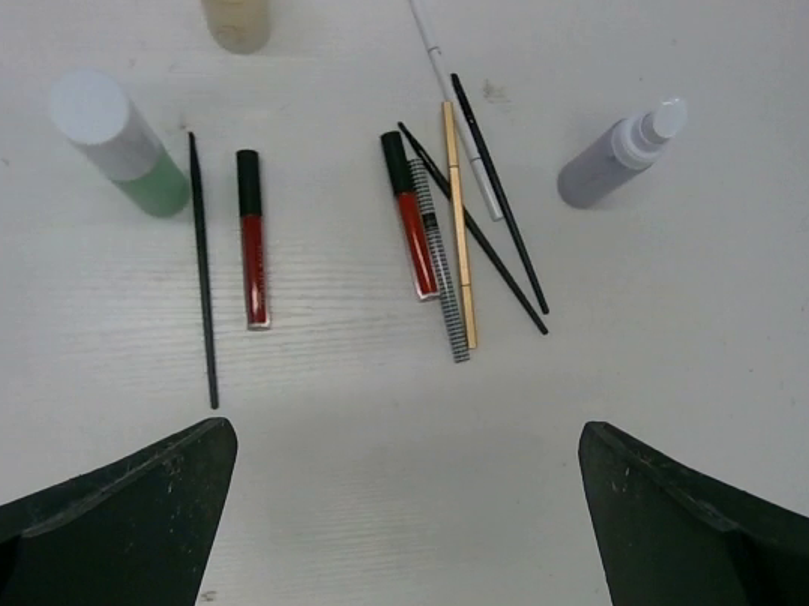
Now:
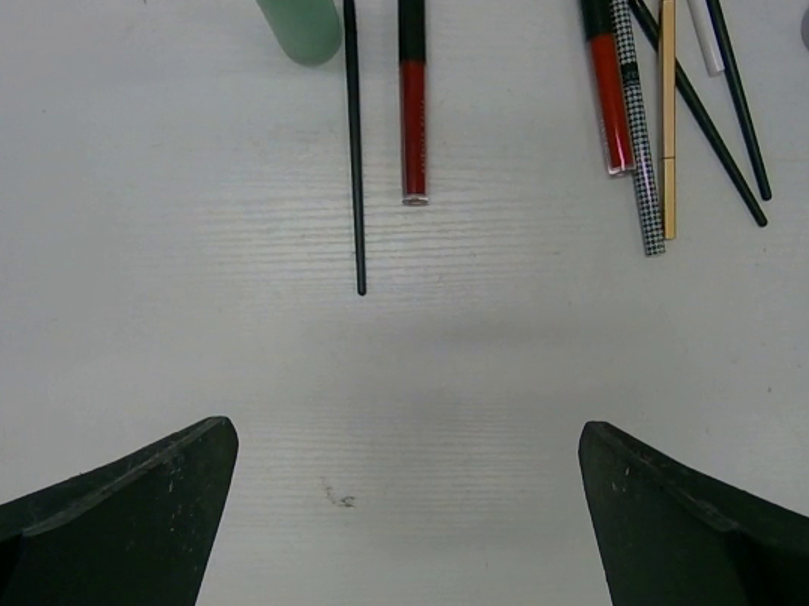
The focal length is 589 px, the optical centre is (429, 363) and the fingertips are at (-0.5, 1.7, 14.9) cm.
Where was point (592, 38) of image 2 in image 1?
[398, 194]
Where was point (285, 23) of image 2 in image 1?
[138, 184]
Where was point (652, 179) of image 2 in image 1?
[454, 302]
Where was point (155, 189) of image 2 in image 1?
[16, 325]
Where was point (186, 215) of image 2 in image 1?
[47, 347]
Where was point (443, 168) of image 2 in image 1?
[281, 298]
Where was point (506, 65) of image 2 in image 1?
[330, 215]
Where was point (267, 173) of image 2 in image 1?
[124, 307]
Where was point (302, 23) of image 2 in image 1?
[152, 185]
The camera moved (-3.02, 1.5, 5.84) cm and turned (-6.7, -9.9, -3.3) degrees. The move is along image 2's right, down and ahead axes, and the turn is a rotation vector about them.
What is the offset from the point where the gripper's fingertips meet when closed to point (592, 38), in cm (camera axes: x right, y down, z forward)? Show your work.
Same point in image 1: (398, 194)
Lens distortion: small
With the camera's turn undone = (398, 194) rotated by (6.7, 9.9, 3.3) degrees = (513, 116)
Parallax in x = 513 − 592 = -79 px
Pixels from centre = 513 − 429 = 84 px
Depth = (focal length × move right − pixels from centre × move ahead) ÷ parallax = (589 × (-3.02) − 84 × 5.84) ÷ (-79) = (-1778.78 − 490.56) ÷ (-79) = -2269.34 ÷ (-79) = 28.7 cm
Right of the camera ≈ 8.0 cm
Down from the camera ≈ -16.1 cm
From the fingertips = (right, down, depth) − fingertips = (8.0, -16.1, 28.7) − (-0.5, 1.7, 14.9) = (8.5, -17.8, 13.8) cm
Between the fingers? no
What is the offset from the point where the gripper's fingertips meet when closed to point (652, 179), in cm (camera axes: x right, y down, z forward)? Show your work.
Same point in image 1: (454, 302)
Lens distortion: small
With the camera's turn undone = (454, 302) rotated by (6.7, 9.9, 3.3) degrees = (565, 233)
Parallax in x = 565 − 652 = -87 px
Pixels from centre = 565 − 429 = 136 px
Depth = (focal length × move right − pixels from centre × move ahead) ÷ parallax = (589 × (-3.02) − 136 × 5.84) ÷ (-87) = (-1778.78 − 794.24) ÷ (-87) = -2573.02 ÷ (-87) = 29.6 cm
Right of the camera ≈ 11.3 cm
Down from the camera ≈ -9.3 cm
From the fingertips = (right, down, depth) − fingertips = (11.3, -9.3, 29.6) − (-0.5, 1.7, 14.9) = (11.8, -11.0, 14.7) cm
Between the fingers? no
